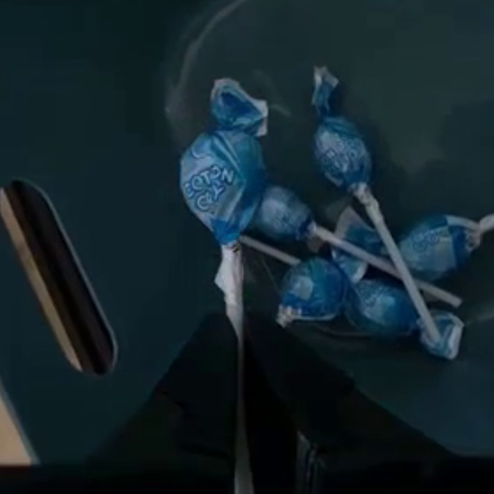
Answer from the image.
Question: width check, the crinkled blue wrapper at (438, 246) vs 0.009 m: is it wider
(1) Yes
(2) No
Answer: (1) Yes

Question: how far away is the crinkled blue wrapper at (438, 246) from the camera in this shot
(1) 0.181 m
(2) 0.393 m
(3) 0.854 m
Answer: (1) 0.181 m

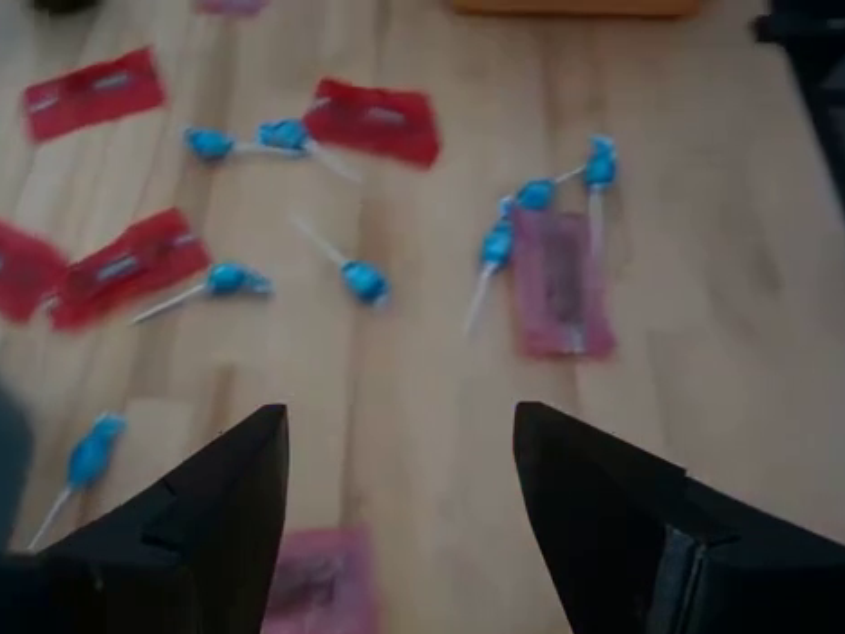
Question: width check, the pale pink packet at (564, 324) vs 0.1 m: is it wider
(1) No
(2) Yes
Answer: (1) No

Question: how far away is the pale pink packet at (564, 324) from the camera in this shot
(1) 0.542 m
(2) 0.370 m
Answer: (2) 0.370 m

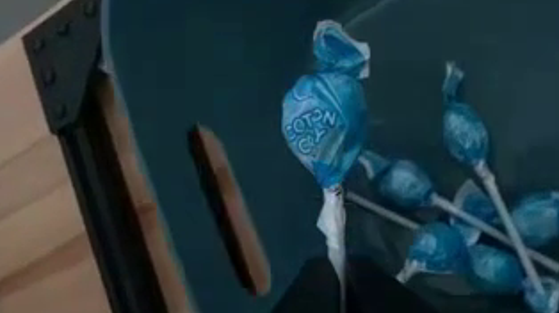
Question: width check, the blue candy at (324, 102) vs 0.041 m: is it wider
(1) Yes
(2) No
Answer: (2) No

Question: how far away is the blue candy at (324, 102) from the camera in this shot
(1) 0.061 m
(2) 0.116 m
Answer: (2) 0.116 m

